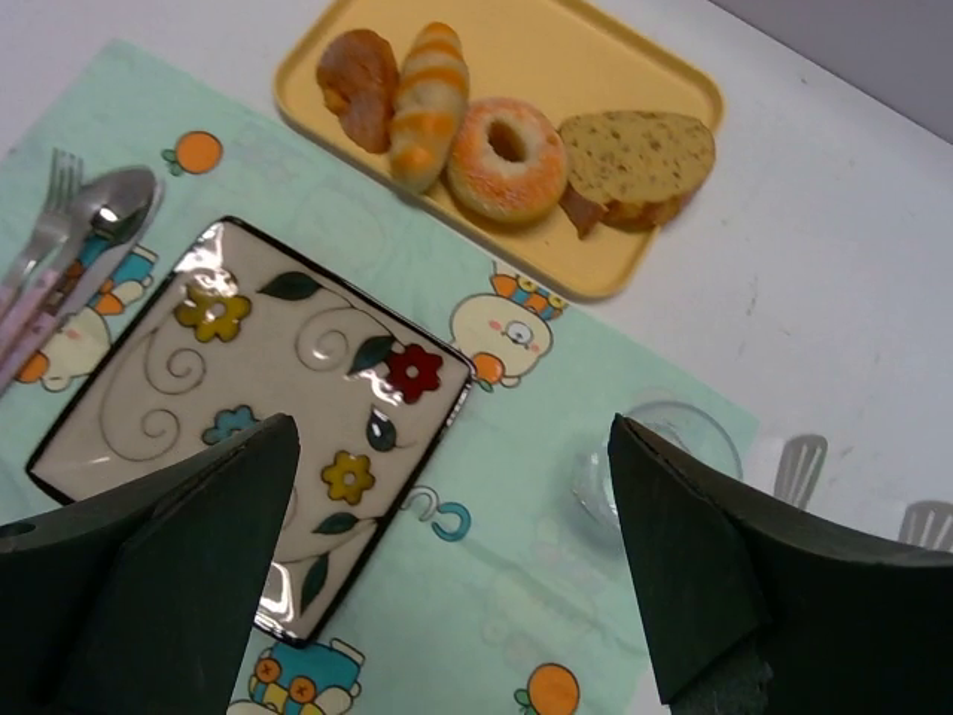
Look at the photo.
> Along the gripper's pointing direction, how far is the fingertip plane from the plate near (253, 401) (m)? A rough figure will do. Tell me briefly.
Approximately 0.14 metres.
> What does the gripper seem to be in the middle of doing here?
It seems to be working at a table laid for a meal, perhaps setting it or about to pick something up.
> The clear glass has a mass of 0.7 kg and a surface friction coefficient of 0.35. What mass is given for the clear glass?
The clear glass is given a mass of 0.7 kg.
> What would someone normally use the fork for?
A fork is normally used to pick up food and bring it to the mouth.
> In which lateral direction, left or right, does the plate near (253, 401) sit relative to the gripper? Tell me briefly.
Easy: left.
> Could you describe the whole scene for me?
A white table is partly covered by a pale green cartoon mat, on which sit a square plate with painted flowers, some cutlery and a clear glass. A yellow tray at the top holds several bread-like items, including a ring-shaped one and a slice. Two dark gripper fingers reach in from the bottom of the view.
